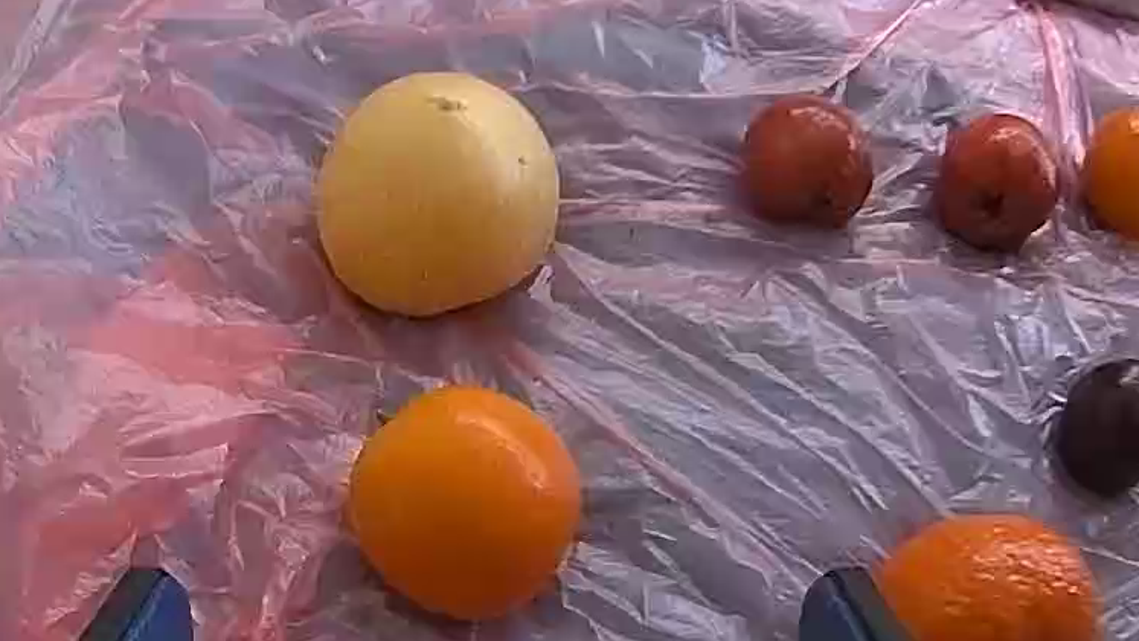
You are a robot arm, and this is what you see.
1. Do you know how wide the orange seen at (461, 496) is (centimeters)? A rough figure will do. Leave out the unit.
4
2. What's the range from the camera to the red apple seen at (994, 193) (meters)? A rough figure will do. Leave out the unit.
0.20
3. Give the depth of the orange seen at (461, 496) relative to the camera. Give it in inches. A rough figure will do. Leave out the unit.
6
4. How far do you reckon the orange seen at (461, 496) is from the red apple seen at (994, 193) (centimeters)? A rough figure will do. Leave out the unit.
15
